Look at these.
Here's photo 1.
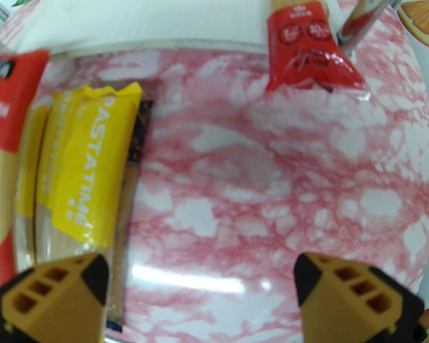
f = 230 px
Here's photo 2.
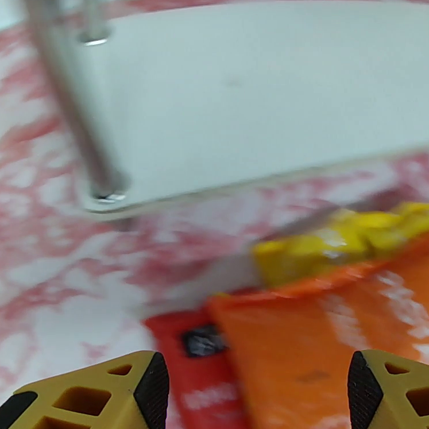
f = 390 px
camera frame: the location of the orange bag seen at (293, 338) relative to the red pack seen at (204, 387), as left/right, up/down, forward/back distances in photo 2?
55 mm to the right / 47 mm up / 21 mm back
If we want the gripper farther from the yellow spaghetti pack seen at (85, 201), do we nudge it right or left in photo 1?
Right
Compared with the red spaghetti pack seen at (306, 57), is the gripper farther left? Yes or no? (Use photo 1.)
Yes
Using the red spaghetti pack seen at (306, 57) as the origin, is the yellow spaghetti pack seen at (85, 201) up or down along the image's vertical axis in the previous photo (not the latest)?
Down
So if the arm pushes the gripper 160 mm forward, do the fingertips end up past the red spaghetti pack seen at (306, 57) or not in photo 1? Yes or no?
Yes
